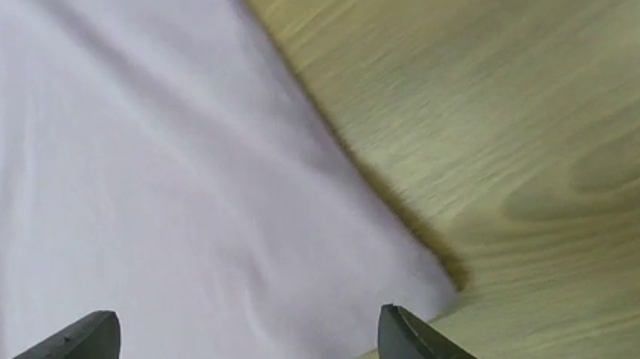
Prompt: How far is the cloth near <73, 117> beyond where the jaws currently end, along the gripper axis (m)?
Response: 0.182 m.

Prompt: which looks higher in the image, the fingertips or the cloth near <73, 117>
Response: The cloth near <73, 117>.

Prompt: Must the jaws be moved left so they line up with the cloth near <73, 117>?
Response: Yes

